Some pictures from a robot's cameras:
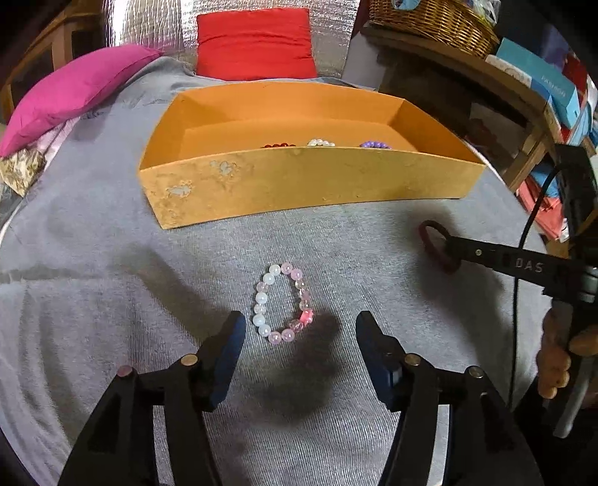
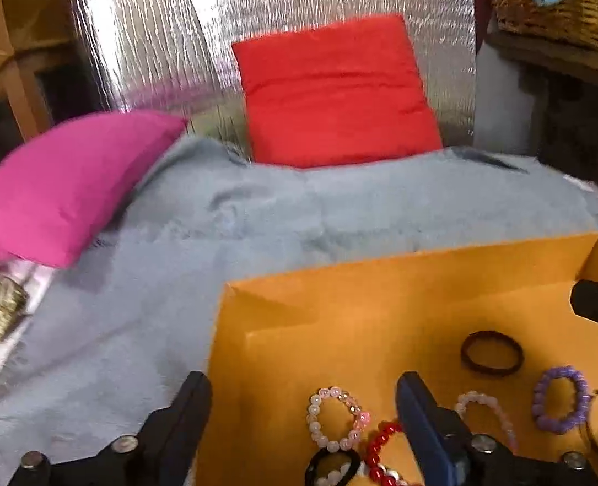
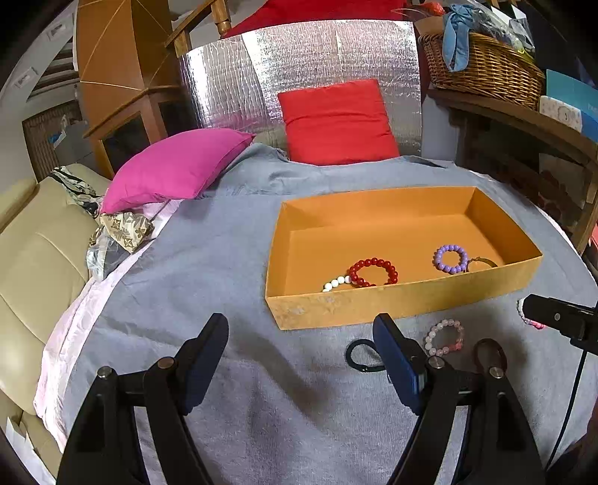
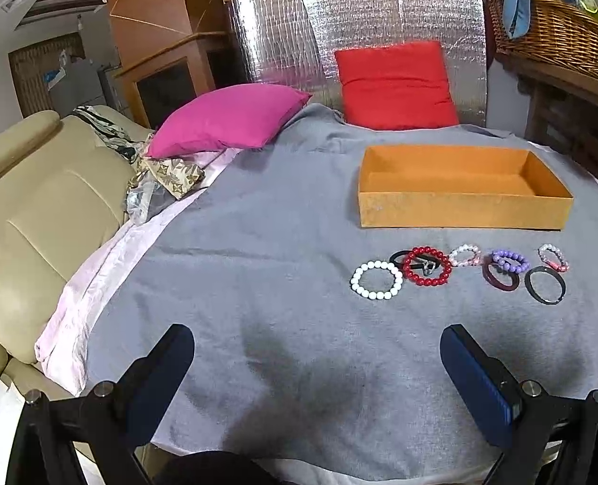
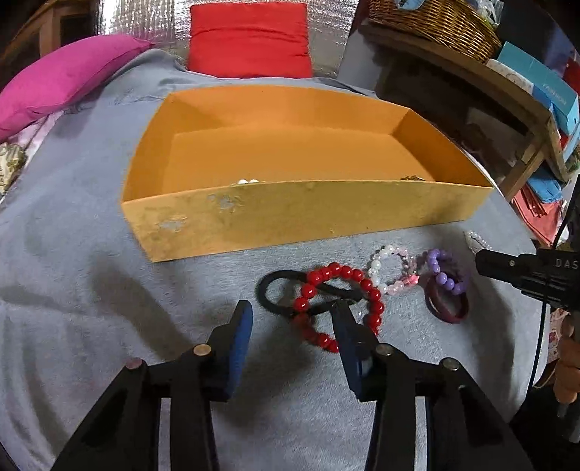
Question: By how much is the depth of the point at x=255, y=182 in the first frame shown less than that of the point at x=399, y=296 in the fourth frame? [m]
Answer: 0.174 metres.

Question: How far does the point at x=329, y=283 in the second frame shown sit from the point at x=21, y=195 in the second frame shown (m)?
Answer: 0.394 metres.

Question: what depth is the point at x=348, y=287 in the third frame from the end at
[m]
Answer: 0.274 metres.

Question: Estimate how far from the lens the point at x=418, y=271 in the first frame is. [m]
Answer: 0.171 metres.

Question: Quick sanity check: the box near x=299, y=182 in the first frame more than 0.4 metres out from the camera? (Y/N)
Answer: N.

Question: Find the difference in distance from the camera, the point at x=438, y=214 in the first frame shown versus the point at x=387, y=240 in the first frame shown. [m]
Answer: 0.034 metres.

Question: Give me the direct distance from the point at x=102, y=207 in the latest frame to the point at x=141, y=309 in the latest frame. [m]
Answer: 0.124 metres.

